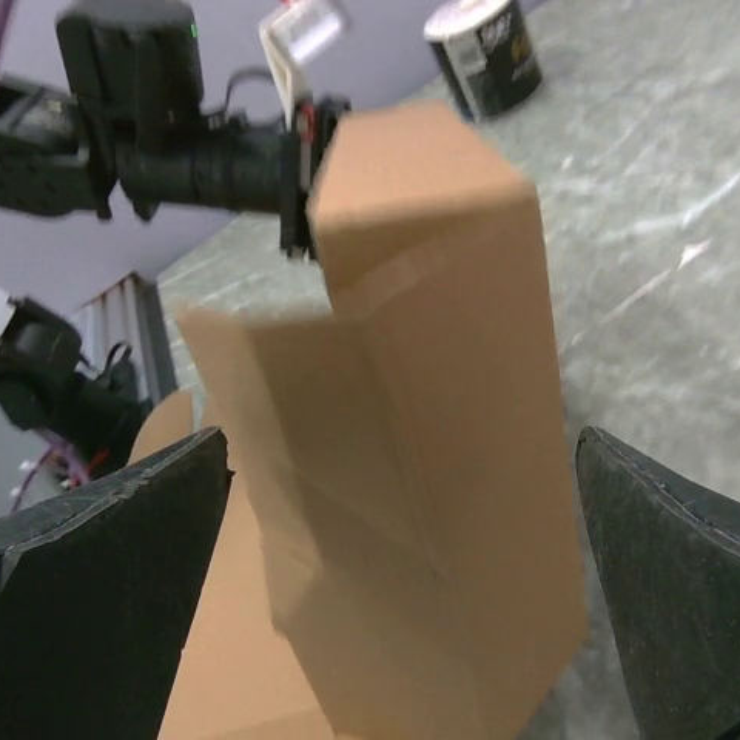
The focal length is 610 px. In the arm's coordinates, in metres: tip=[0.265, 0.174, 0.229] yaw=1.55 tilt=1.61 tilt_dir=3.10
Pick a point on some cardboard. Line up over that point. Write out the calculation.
Cardboard: pixel (392, 424)
Where the gripper would land: (401, 442)
Gap right in the image: about 0.002 m
Gap up in the image: about -0.001 m
Image right, in the arm's axes = (cos(yaw), sin(yaw)) = (cos(1.55), sin(1.55)) = (0.021, 1.000)
Image up, in the arm's axes = (-sin(yaw), cos(yaw)) = (-1.000, 0.021)
Move = gap right * image right + gap up * image up = 0.002 * (0.021, 1.000) + (-0.001) * (-1.000, 0.021) = (0.001, 0.002) m
Target = tip + move = (0.265, 0.174) + (0.001, 0.002) = (0.266, 0.176) m
Length of the move = sqrt(0.001^2 + 0.002^2) = 0.002 m
Lined up already (within 0.02 m)? 0.002 < 0.02, so yes
